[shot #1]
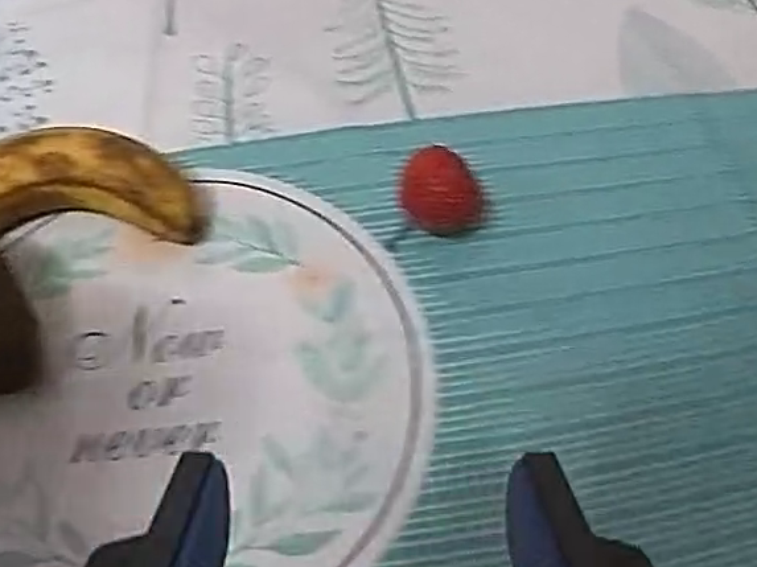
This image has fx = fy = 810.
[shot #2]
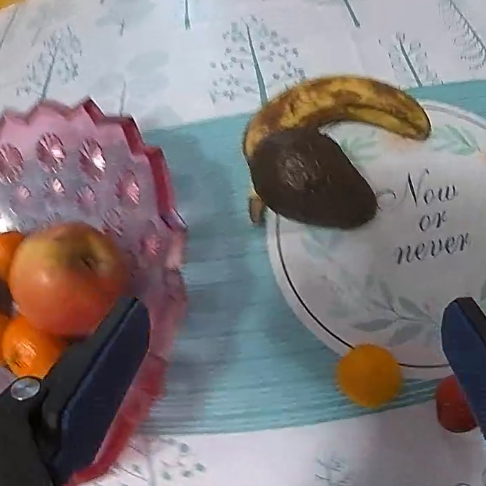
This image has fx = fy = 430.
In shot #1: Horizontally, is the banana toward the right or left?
Left.
